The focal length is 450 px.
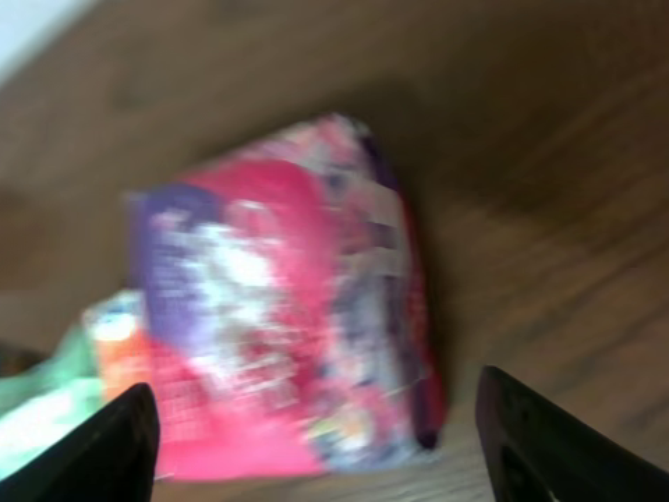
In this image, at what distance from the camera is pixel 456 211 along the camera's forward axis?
19.9 cm

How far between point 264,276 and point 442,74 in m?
0.123

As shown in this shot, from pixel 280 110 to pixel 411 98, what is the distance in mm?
70

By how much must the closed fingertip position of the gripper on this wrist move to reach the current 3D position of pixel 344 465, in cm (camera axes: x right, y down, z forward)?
(1.0, 4.0, 6.3)

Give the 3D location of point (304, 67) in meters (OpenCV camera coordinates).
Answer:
(-0.016, -0.096, 0.236)

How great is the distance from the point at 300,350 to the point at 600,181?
0.430ft

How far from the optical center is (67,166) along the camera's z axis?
0.304 metres

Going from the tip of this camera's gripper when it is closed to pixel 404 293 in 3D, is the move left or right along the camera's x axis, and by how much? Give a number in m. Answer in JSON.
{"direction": "right", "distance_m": 0.032}

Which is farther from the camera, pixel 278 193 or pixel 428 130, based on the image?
pixel 428 130

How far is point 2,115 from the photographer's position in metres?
0.343

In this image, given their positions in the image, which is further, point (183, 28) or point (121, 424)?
point (183, 28)

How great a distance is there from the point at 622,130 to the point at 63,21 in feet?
1.205

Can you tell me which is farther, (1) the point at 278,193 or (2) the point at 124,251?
(2) the point at 124,251

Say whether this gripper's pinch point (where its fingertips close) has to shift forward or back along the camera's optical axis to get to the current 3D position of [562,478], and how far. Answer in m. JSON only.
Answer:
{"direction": "back", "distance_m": 0.026}

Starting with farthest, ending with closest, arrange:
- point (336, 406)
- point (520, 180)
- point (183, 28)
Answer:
point (183, 28), point (520, 180), point (336, 406)

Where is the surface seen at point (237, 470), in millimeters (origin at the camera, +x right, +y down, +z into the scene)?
(-38, 87, 176)

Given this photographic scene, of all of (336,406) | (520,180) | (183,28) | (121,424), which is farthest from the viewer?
(183,28)

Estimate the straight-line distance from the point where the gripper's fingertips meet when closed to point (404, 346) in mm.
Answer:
74

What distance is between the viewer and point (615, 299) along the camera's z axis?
0.174 meters

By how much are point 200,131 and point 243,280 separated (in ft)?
0.420

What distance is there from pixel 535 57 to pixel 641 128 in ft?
0.162

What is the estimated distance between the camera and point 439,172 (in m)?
0.204

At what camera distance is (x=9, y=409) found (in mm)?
264

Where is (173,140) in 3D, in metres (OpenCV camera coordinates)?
(-0.098, -0.067, 0.267)

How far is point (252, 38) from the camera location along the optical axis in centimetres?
25.1

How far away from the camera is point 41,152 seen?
0.318m

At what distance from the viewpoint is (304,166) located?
0.548 ft
